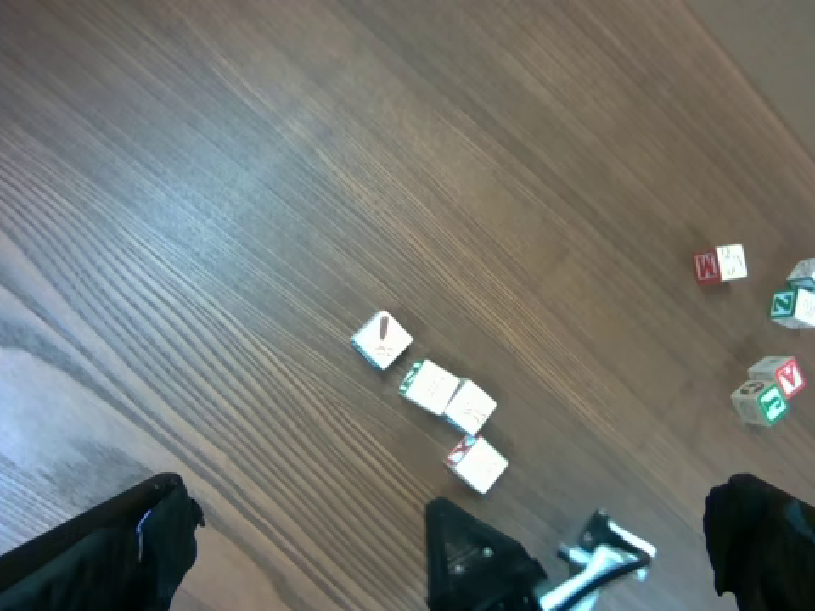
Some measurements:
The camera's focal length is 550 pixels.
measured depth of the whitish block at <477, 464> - 0.40 meters
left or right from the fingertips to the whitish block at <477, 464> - Right
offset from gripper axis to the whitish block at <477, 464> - Right 0.01 meters, down 0.20 meters
